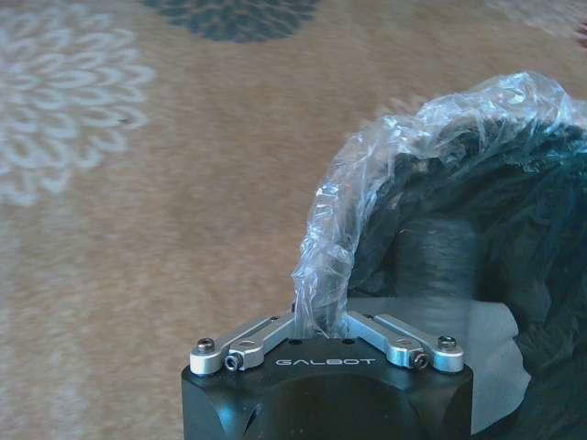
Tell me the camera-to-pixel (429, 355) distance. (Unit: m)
0.12 m.
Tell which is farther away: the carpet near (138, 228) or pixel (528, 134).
The carpet near (138, 228).
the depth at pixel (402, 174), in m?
0.18 m.
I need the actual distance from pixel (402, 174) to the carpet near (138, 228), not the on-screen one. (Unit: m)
0.40 m.
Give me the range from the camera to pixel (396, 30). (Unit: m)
0.76 m.
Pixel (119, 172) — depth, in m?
0.51 m.
